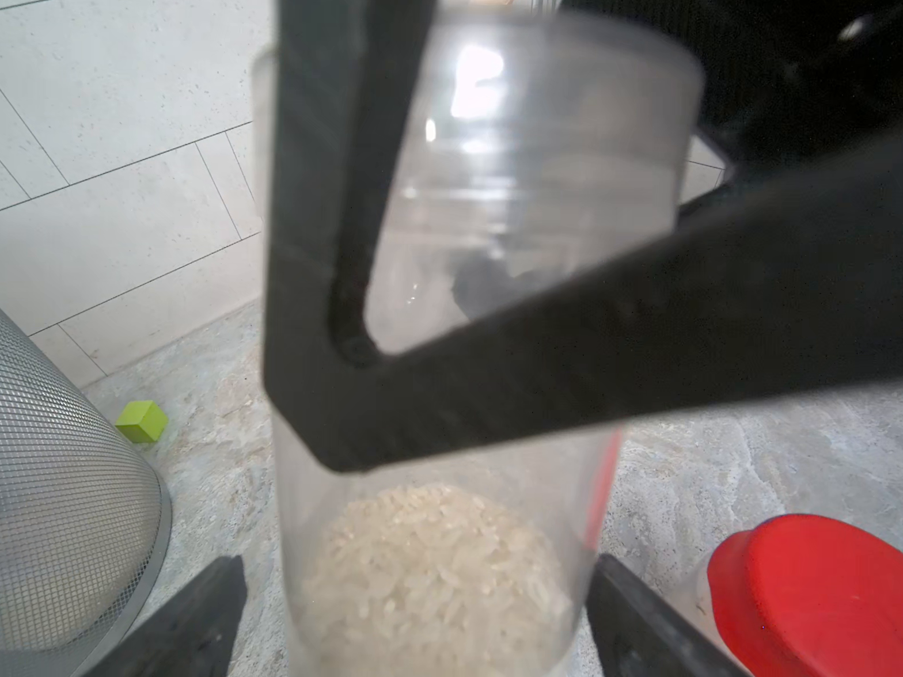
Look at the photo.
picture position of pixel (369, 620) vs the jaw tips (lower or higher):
lower
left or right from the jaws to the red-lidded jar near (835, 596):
right
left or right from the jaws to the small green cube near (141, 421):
left
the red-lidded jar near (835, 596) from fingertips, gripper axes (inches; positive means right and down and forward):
6.2, 2.2, 1.1
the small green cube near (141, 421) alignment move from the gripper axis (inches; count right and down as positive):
-11.0, 6.0
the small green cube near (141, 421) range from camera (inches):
15.5
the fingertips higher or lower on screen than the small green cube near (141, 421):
lower
